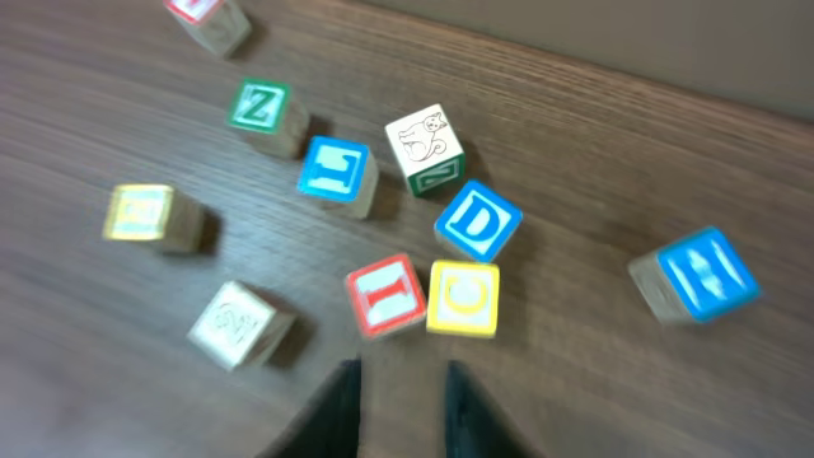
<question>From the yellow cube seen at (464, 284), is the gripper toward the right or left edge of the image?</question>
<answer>Left.</answer>
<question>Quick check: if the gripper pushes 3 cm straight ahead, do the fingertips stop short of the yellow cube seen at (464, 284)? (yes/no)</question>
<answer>Yes.</answer>
